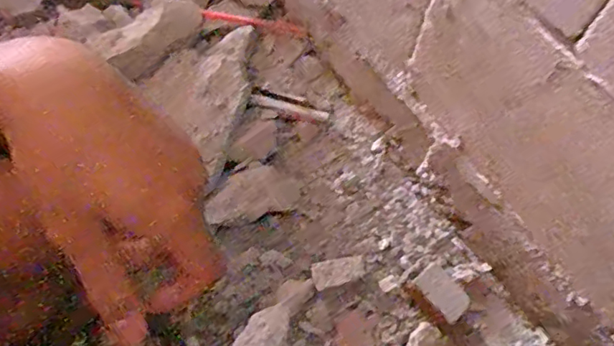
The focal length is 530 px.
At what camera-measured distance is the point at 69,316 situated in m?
0.584

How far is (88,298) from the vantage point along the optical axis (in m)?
0.598

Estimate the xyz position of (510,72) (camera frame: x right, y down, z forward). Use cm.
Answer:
(16.4, -8.1, 42.8)

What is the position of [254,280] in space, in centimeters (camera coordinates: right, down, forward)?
(-6.6, 13.7, 67.7)

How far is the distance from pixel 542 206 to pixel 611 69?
0.527 ft

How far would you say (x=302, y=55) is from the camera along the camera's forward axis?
0.765 metres

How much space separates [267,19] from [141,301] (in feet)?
1.386

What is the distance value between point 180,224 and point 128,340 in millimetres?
146

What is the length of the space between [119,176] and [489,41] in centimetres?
42.4

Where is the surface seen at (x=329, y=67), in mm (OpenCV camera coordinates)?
(33, -151, 764)

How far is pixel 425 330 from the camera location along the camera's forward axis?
634mm

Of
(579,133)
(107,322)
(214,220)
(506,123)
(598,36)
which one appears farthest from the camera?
(214,220)

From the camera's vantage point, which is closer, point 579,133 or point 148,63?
point 579,133

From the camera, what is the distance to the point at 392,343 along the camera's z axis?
642 mm

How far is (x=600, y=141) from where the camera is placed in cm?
37.8

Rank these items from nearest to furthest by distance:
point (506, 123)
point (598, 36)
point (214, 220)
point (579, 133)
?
point (598, 36), point (579, 133), point (506, 123), point (214, 220)

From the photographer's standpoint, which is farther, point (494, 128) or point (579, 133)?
point (494, 128)

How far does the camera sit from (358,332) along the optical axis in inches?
25.48

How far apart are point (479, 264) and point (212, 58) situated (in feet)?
1.470

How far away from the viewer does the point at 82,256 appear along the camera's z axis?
0.598 m

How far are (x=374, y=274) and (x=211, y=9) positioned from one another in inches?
17.40

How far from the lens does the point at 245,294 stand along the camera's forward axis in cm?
66.9

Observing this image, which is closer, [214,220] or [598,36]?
[598,36]
